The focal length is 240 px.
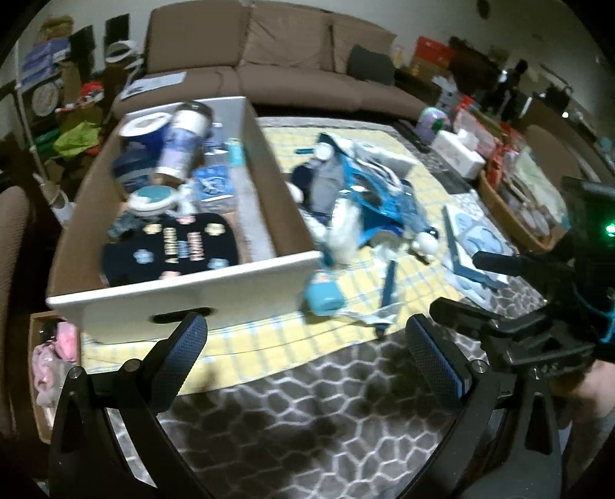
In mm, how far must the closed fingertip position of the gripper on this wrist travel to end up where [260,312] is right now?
120

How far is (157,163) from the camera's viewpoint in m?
0.32

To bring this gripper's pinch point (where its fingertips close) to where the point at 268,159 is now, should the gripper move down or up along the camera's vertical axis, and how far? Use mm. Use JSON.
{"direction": "up", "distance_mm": 147}

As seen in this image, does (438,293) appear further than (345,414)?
Yes

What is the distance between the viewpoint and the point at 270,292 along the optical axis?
0.677ft

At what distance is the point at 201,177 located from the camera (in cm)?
33.3

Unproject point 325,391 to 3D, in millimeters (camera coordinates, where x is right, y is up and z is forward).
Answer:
(21, -153, 218)

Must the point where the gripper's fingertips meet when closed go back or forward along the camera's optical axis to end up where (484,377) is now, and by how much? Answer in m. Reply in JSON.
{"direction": "back", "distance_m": 0.075}

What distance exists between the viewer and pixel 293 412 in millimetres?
199

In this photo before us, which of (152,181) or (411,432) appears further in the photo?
(152,181)

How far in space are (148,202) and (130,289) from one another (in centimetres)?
19.2

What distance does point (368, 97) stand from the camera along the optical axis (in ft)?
3.60

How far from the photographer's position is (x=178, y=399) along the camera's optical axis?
0.18m

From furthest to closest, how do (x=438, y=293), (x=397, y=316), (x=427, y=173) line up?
(x=427, y=173) > (x=438, y=293) > (x=397, y=316)

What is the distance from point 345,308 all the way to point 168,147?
1.172 ft

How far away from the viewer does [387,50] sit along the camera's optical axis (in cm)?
126.4

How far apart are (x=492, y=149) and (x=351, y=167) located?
56.3cm

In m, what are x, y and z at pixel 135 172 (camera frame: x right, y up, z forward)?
(-0.263, 0.116, 0.284)

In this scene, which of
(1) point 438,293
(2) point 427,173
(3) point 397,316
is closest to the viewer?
(3) point 397,316

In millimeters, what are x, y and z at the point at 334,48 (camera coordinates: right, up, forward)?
(195, 1356, 1185)

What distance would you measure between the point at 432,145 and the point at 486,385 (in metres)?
0.80

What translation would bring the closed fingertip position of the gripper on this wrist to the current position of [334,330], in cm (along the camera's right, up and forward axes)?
(3.4, -6.2, 13.1)

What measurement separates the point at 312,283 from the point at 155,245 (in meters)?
0.20

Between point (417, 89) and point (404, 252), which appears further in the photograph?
point (417, 89)

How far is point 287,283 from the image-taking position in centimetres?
20.4

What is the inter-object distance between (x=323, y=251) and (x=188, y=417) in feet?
0.84

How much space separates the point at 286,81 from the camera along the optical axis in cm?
93.3
